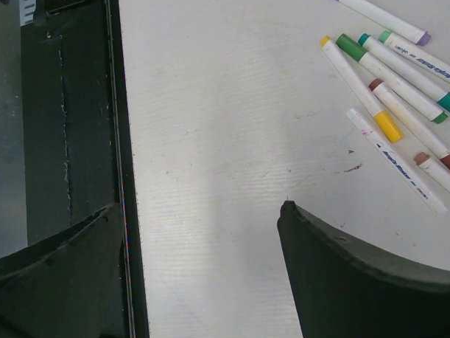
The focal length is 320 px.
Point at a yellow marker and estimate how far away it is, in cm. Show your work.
Location: (377, 110)
Endpoints: (324, 38), (399, 140)
Apparent span = sqrt((399 - 324)**2 + (140 - 38)**2) = 127 px
Real span ~ 12.3 cm
Depth = focal length * real span / apparent span = 320 * 12.3 / 127 = 31.0 cm
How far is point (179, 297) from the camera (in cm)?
34.6
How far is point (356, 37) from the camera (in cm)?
31.5
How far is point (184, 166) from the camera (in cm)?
35.5
